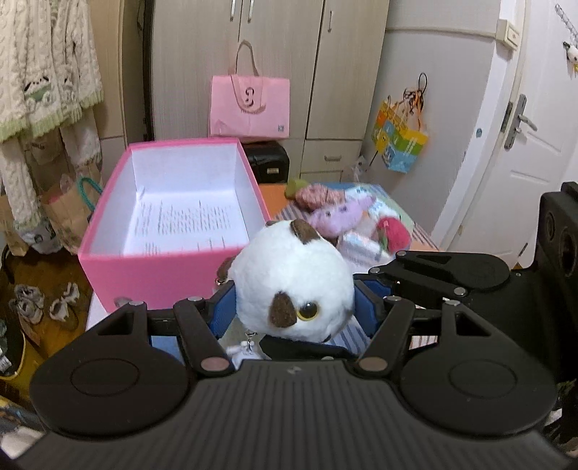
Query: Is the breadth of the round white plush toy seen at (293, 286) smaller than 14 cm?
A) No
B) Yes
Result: B
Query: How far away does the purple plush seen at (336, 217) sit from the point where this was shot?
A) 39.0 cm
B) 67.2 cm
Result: A
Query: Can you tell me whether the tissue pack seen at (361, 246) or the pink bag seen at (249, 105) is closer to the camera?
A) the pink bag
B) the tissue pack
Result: B
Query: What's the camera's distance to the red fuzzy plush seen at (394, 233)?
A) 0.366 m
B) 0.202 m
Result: A
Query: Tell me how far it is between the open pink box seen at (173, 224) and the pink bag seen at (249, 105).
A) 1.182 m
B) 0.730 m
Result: B
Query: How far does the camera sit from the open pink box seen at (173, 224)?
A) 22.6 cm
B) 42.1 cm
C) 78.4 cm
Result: B
